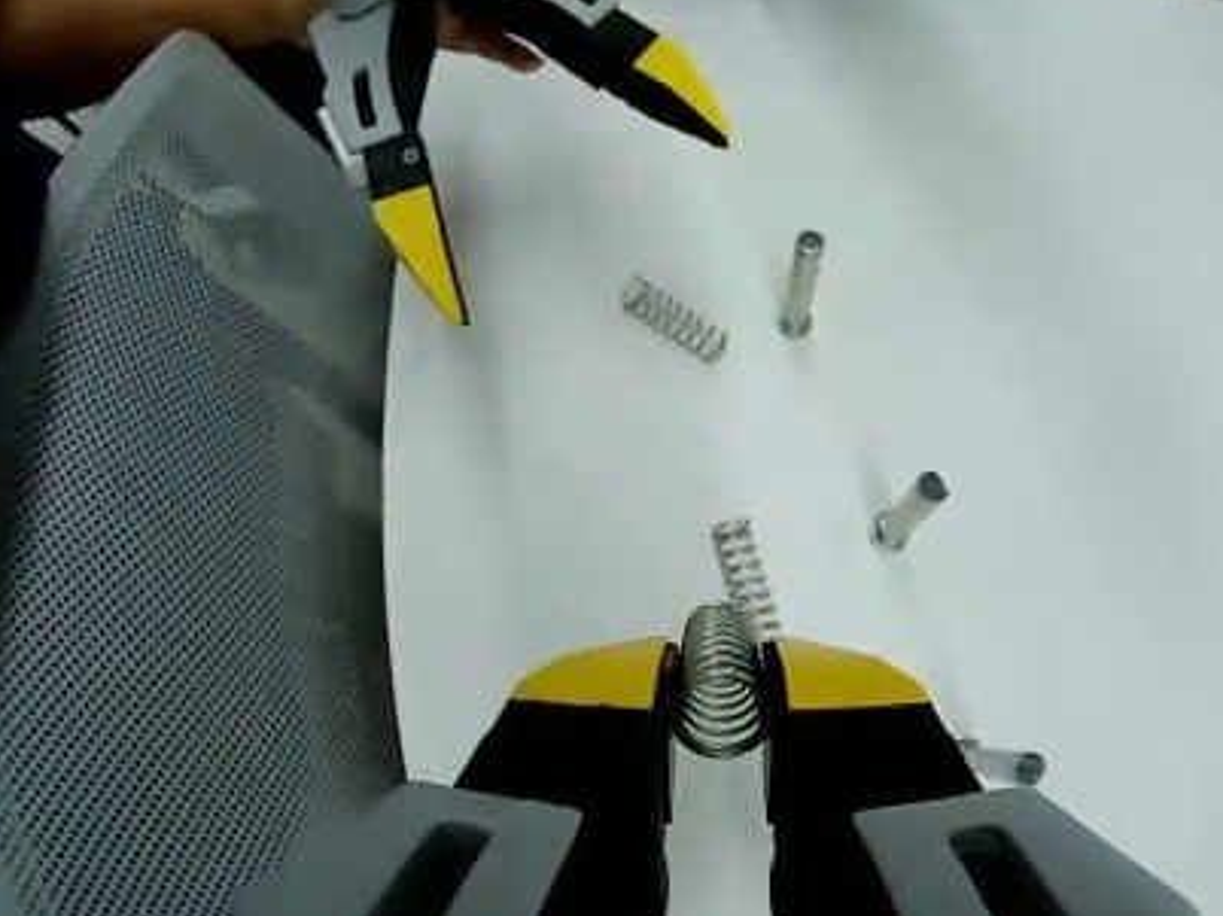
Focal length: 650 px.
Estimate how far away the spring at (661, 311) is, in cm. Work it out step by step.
Real size ≈ 5.4 cm
Opposite edges: (628, 290), (722, 351)
Apparent size = √((722 - 628)² + (351 - 290)²) = 112 px
Distance = focal length · real size / apparent size = 650 · 5.4 / 112 = 31.3 cm
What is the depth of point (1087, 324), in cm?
29.5
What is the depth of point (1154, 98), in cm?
41.0
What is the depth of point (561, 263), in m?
0.32
